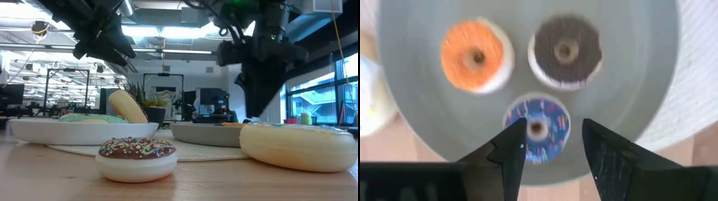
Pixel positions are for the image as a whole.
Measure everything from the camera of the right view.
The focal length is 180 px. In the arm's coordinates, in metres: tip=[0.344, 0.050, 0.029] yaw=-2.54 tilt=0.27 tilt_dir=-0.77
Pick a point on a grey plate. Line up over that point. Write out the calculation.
Grey plate: pixel (640, 88)
Going straight down, the gripper lands at: (555, 124)
Error right in the image ~ 0.062 m
Error up in the image ~ 0.024 m
Image right, in the arm's axes = (cos(yaw), sin(yaw)) = (cos(-2.54), sin(-2.54)) = (-0.824, -0.566)
Image up, in the arm's axes = (-sin(yaw), cos(yaw)) = (0.566, -0.824)
Move = error right * image right + error up * image up = 0.062 * (-0.824, -0.566) + 0.024 * (0.566, -0.824) = (-0.038, -0.055) m
Goal = tip + move = (0.344, 0.050) + (-0.038, -0.055) = (0.306, -0.005) m
Length of the move = sqrt((-0.038)**2 + (-0.055)**2) = 0.067 m
Lined up to begin with (within 0.02 m)? 0.067 >= 0.02, so no
